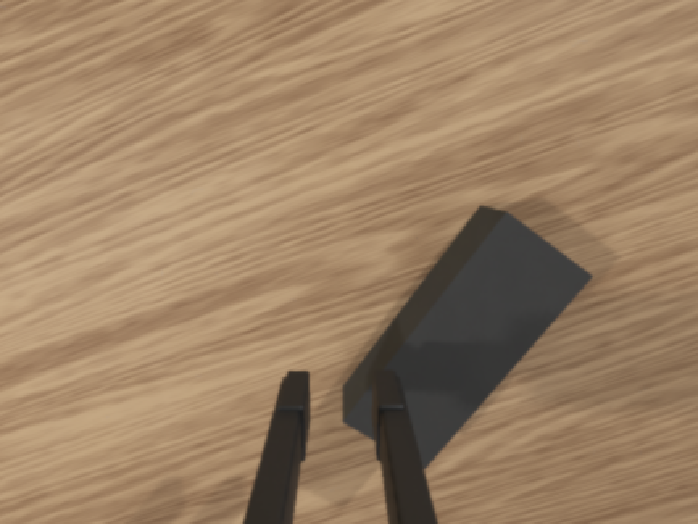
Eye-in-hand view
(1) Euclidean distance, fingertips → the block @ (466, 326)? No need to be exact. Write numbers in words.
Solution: sixty millimetres
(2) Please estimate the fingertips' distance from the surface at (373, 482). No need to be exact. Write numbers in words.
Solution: one hundred six millimetres
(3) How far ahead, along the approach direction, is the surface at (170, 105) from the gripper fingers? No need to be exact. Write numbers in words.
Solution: fifty-six millimetres
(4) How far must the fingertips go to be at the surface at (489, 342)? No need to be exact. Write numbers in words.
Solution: sixty-eight millimetres
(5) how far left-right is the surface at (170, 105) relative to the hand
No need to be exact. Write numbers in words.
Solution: seventy-three millimetres to the left
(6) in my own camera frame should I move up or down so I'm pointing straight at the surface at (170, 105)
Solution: up
